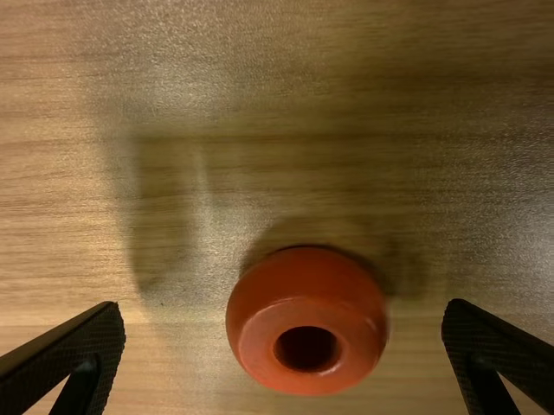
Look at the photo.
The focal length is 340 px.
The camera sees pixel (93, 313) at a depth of 8 centimeters.
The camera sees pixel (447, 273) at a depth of 10 centimeters.
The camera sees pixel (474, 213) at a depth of 9 centimeters.
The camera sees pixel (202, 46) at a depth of 7 centimeters.
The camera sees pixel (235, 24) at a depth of 7 centimeters.
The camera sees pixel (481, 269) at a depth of 9 centimeters.
